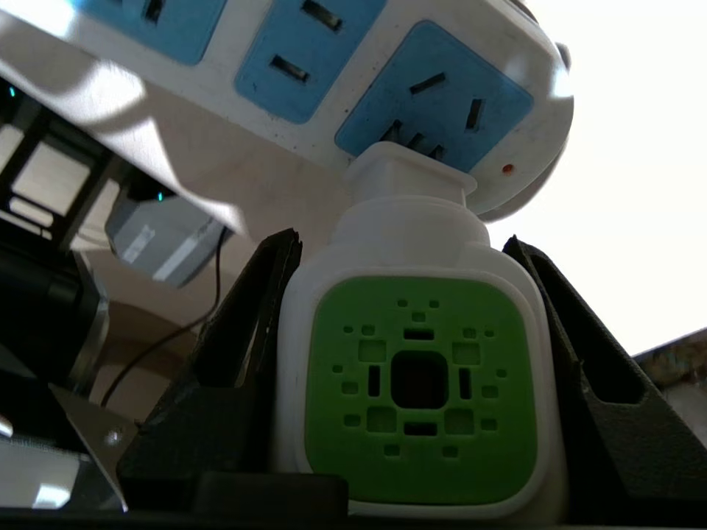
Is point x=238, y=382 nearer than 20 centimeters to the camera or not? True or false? true
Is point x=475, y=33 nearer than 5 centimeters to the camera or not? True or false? false
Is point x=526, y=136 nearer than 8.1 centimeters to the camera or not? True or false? false
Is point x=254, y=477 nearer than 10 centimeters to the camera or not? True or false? true
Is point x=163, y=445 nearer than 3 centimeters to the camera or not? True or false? false
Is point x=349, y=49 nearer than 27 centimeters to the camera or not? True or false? true
